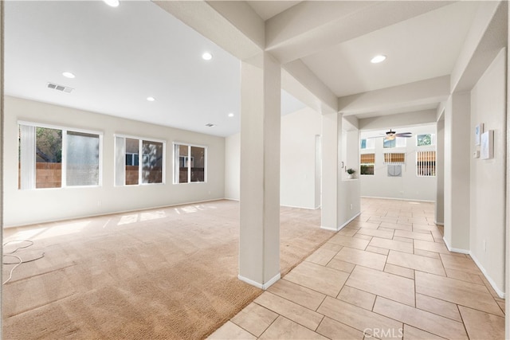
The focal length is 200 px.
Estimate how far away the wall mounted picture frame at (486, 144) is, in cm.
219.1
